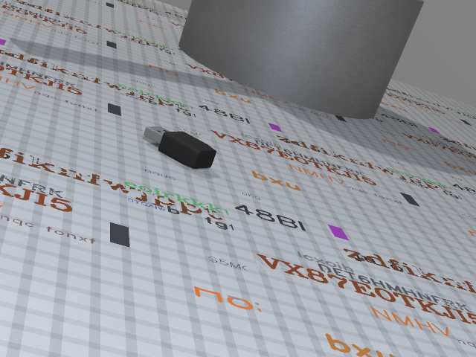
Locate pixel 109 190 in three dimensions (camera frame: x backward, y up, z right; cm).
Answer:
(-38.4, -0.5, -5.1)

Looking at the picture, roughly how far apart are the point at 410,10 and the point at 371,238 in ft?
1.011

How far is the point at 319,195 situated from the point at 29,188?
0.571 ft

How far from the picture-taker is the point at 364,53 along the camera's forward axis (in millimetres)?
696

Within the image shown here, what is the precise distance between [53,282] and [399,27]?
0.473 metres

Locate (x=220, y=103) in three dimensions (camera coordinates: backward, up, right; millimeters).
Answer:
(-610, 47, -11)

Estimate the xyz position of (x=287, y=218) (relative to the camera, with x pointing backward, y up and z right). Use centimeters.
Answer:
(-43.1, -1.8, 2.2)

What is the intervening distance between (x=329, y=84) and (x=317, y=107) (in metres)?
0.019

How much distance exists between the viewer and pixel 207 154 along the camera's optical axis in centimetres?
45.5

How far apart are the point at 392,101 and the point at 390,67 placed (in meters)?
0.140

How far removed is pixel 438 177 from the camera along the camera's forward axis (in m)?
0.627

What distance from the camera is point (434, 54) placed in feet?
12.653

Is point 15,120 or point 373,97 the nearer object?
point 15,120

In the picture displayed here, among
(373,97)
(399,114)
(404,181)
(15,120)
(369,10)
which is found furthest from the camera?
(399,114)

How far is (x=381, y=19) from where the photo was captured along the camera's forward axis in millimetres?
690

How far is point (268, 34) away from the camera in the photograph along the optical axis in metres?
0.682

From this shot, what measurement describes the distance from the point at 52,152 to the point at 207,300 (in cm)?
12.1

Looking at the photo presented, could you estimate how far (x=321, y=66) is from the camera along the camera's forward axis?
2.255 feet

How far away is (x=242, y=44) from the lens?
69.1 cm

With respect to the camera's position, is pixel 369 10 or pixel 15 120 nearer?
pixel 15 120

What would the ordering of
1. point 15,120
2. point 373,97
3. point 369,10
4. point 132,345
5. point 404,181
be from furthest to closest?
point 373,97 > point 369,10 > point 404,181 > point 15,120 > point 132,345

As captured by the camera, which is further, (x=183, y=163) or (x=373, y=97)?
(x=373, y=97)

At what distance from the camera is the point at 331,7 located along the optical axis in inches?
26.49
